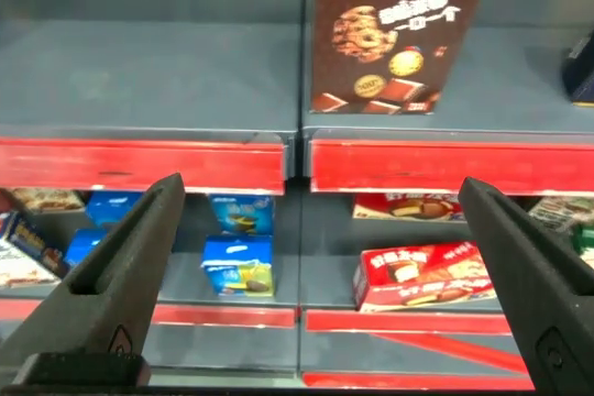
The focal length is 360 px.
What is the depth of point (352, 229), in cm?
67.8
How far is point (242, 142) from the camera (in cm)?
28.1
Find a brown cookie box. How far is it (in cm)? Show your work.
Pixel: (389, 55)
Opposite edges: (312, 57), (454, 57)
Size in pixels = 454 − 312 = 142 px
True size ≈ 8.9 cm
Distance = focal length × true size / size in pixels = 360 × 8.9 / 142 = 22.6 cm
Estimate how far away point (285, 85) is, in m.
0.31
